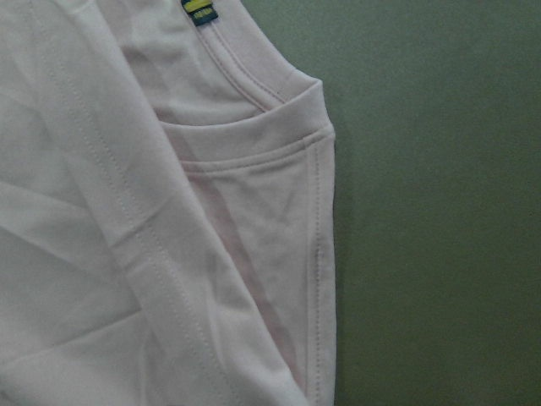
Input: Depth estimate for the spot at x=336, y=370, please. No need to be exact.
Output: About 160 mm from the camera.
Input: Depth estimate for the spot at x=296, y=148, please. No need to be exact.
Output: About 167 mm from the camera.
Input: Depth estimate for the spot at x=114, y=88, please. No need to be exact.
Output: About 169 mm from the camera.
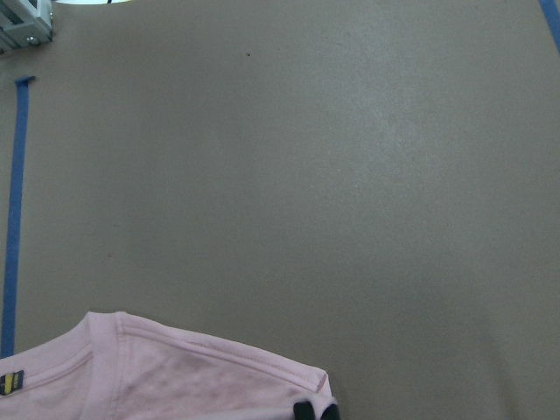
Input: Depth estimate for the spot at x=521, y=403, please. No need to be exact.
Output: About 219 mm from the camera.
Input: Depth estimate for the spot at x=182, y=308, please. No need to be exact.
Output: About 259 mm from the camera.
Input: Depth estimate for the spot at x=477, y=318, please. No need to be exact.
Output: About 234 mm from the camera.
